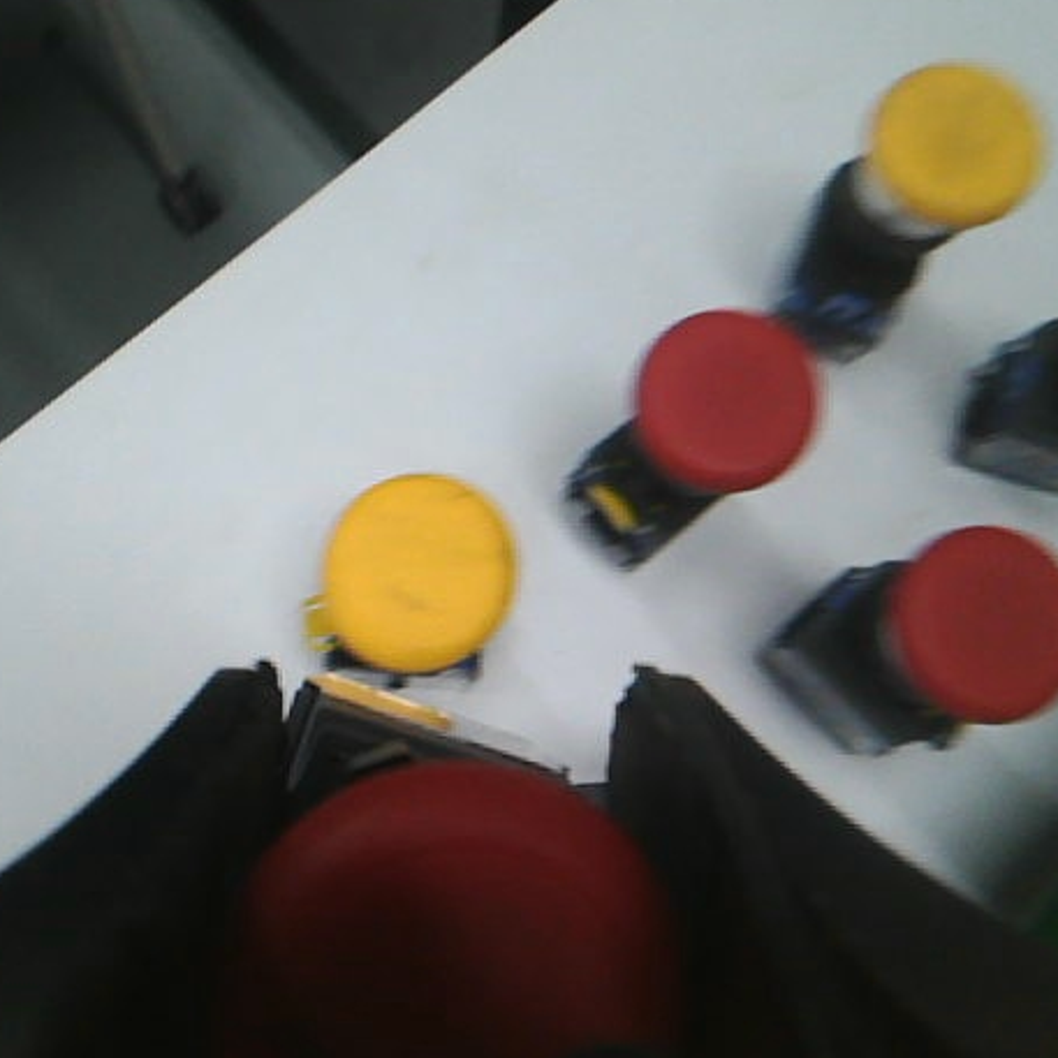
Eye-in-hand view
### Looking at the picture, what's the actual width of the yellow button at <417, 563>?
Just about 3.6 centimeters.

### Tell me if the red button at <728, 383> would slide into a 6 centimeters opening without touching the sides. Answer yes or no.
Yes.

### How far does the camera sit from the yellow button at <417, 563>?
That's 21.5 centimeters.

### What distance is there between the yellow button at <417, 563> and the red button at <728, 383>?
About 7.2 centimeters.

